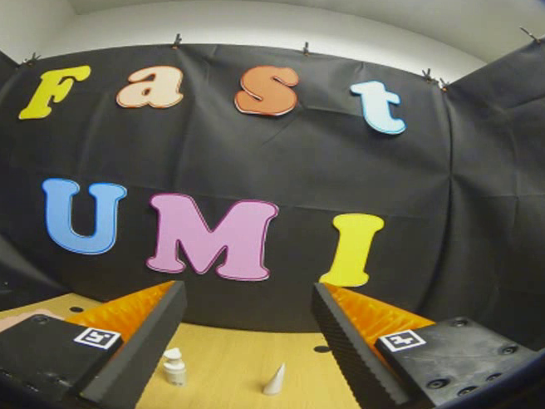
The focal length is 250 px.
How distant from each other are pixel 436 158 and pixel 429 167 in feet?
0.199

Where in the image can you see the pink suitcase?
(3,322)

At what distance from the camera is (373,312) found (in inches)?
3.99

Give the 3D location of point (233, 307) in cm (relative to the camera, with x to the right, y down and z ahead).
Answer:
(-12.0, 37.8, 73.8)

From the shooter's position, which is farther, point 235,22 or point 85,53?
point 235,22

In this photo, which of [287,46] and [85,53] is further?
[287,46]

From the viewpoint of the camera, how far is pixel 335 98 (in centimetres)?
75.5

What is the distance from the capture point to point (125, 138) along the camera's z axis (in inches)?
26.68

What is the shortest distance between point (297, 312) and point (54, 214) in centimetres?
90.2

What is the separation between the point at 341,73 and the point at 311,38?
289 mm

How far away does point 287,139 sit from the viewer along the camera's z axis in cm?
73.9

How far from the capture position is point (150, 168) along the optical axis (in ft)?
2.328

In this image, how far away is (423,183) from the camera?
0.775 m

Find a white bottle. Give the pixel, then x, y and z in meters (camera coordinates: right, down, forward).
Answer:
(172,367), at (-0.206, 0.410, 0.396)

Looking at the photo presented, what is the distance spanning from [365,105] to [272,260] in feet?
2.181

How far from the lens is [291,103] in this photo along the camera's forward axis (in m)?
0.746

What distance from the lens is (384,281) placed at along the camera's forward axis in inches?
30.15

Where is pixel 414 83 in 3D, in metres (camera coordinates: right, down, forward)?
(0.618, -0.565, 0.788)
